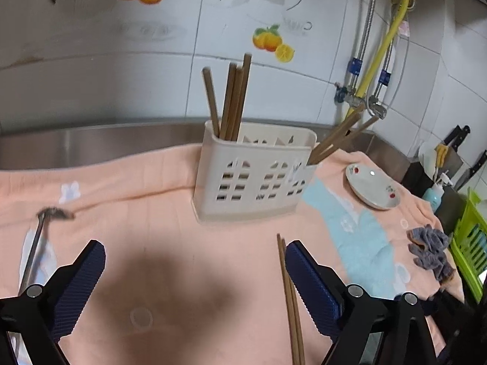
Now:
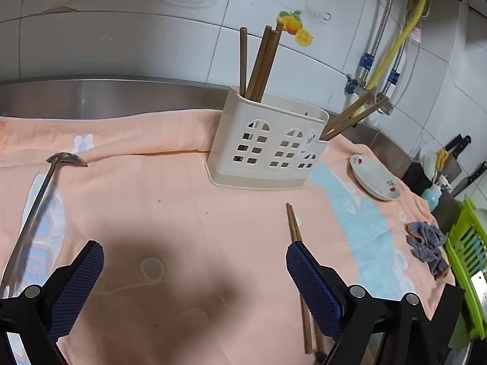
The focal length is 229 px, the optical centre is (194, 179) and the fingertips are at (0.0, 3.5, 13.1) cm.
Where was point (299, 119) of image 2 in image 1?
[281, 151]
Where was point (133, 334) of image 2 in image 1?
out of view
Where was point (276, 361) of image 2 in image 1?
out of view
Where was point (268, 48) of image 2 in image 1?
[235, 87]
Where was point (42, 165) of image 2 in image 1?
[31, 220]
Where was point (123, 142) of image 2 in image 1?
[108, 188]
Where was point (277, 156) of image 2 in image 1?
[263, 189]
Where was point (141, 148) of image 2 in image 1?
[126, 192]
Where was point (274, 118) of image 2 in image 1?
[253, 154]
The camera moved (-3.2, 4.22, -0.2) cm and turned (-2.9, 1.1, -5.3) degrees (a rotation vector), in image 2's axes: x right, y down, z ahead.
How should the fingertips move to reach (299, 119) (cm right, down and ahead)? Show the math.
In image 1: (281, 151)
Lens distortion: too large to triangulate
Estimated depth ≈ 28.5 cm
Right of the camera ≈ 14.4 cm
Down from the camera ≈ -8.3 cm
Offset = (right, down, depth) - fingertips = (14.4, -8.3, 28.5) - (0.0, 3.5, 13.1) = (14.4, -11.8, 15.4) cm
Would the fingertips close on that exact spot? no
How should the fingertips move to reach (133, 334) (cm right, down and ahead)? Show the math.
In image 1: out of view, so can't triangulate
Estimated depth ≈ 16.5 cm
Right of the camera ≈ -5.5 cm
Down from the camera ≈ 13.8 cm
Offset = (right, down, depth) - fingertips = (-5.5, 13.8, 16.5) - (0.0, 3.5, 13.1) = (-5.5, 10.3, 3.4) cm
Would the fingertips close on that exact spot? no
